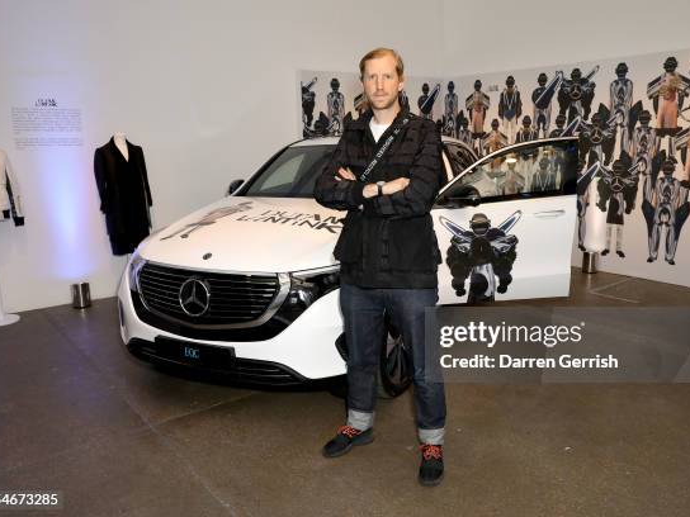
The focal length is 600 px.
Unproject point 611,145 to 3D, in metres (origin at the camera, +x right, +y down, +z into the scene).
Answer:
(2.73, -1.16, 6.05)

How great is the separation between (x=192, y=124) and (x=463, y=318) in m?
3.51

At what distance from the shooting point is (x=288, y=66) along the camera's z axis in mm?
6645

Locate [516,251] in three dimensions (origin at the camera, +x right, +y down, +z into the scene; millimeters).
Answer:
(1110, -45, 3829)

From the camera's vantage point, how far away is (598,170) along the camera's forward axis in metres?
6.22

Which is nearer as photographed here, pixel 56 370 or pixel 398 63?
pixel 398 63

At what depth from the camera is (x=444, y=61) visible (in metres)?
7.99

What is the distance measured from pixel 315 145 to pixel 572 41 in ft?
11.7

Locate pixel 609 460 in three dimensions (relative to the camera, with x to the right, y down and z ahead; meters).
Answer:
(1.19, 0.91, 2.66)

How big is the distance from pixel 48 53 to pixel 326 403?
13.1 feet

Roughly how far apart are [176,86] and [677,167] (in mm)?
4880

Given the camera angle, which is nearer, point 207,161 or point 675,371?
point 675,371

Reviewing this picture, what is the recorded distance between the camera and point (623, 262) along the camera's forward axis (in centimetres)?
618

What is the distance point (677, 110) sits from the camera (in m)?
5.47

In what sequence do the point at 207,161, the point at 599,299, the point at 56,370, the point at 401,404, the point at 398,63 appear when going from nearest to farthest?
the point at 398,63 → the point at 401,404 → the point at 56,370 → the point at 599,299 → the point at 207,161

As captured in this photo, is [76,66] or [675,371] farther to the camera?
[76,66]

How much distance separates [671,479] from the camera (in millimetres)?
2490

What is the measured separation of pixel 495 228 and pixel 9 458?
288 centimetres

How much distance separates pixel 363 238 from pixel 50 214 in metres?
4.06

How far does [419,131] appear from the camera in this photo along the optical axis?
2.35 m

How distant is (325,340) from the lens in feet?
9.01

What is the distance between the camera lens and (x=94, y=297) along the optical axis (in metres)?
5.74

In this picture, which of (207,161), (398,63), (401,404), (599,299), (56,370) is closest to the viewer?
(398,63)
